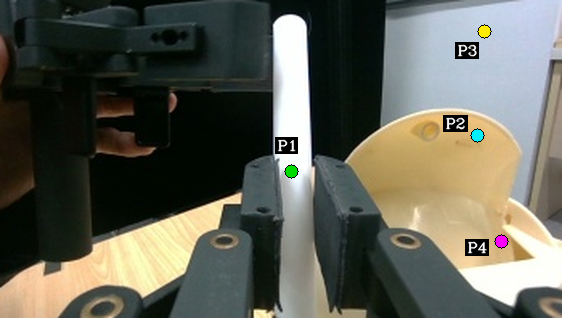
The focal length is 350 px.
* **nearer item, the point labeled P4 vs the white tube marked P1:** the white tube marked P1
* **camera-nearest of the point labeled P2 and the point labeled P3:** the point labeled P2
